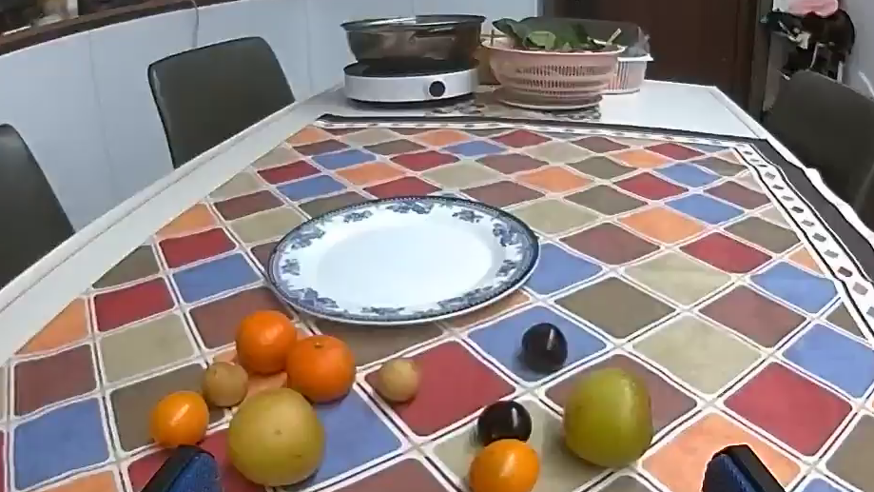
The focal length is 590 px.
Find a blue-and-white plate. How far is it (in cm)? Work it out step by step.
Position in the image: (435, 257)
Edges: (269, 268), (537, 253)
Size in pixels = √((537 − 269)² + (268 − 253)²) = 268 px
Real size ≈ 21.4 cm
Depth = focal length × real size / size in pixels = 590 × 21.4 / 268 = 47.1 cm
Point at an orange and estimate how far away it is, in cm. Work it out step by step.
Position in the image: (319, 368)
Edges: (286, 368), (355, 368)
Size in pixels = 355 − 286 = 69 px
Real size ≈ 4.0 cm
Depth = focal length × real size / size in pixels = 590 × 4.0 / 69 = 34.2 cm
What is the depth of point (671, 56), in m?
2.35
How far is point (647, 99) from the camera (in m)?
1.08
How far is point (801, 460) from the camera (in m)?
0.27
